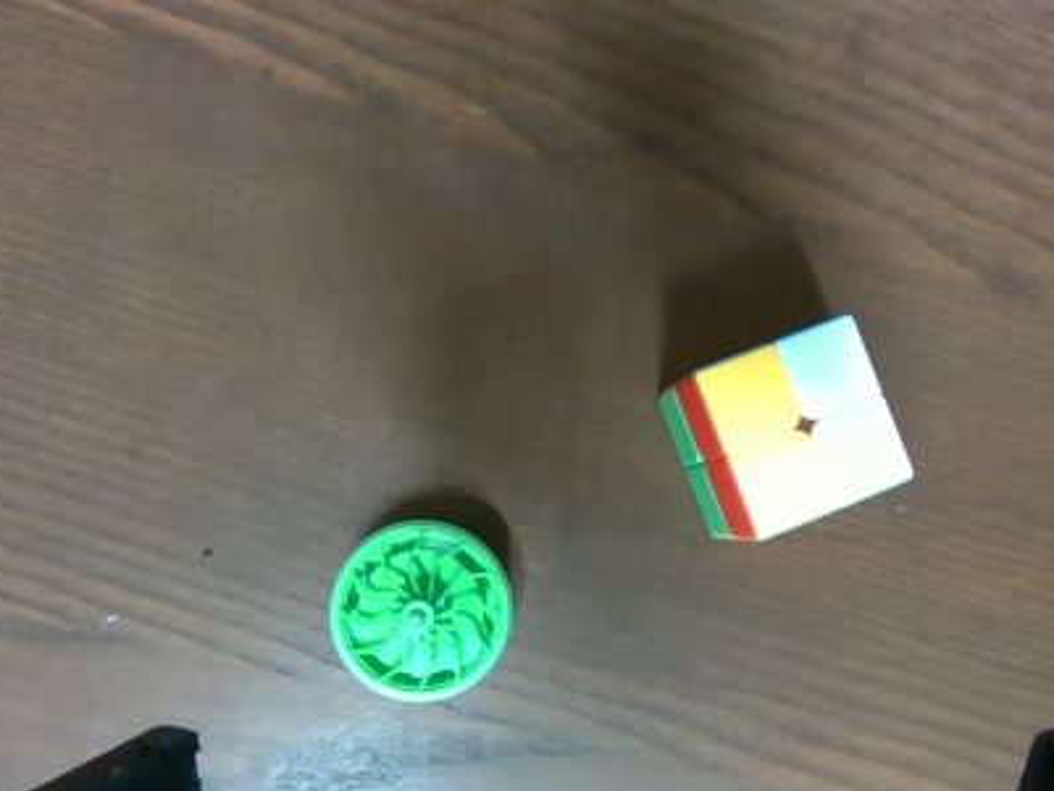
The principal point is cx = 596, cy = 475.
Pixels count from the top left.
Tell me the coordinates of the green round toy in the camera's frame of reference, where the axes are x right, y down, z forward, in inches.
(-2.0, 1.5, 9.5)

